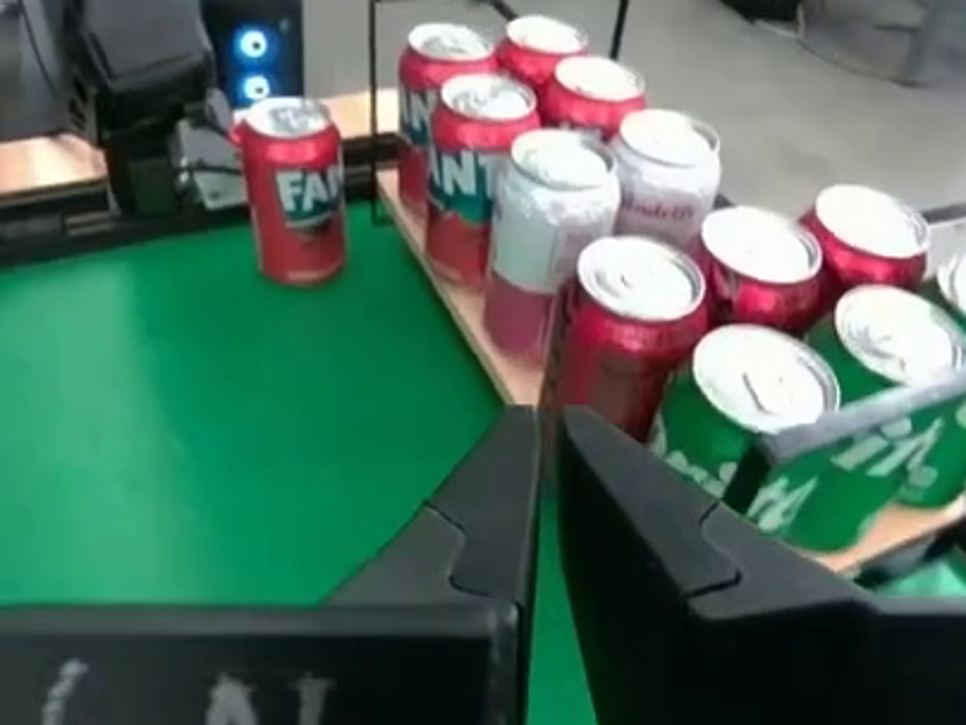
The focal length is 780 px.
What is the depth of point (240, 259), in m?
0.576
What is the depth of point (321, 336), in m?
0.522
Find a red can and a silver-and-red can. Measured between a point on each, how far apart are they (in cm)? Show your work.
Red can: at (290, 137), depth ≈ 48.3 cm
Silver-and-red can: at (594, 92), depth ≈ 45.9 cm
Gap in the image plane ≈ 18.6 cm
Depth gap = 48.3 - 45.9 = 2.4 cm
Straight-line distance = √(gap in the image plane² + depth gap²) = √(18.6² + 2.4²) = 18.8 cm
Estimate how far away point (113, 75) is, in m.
0.487
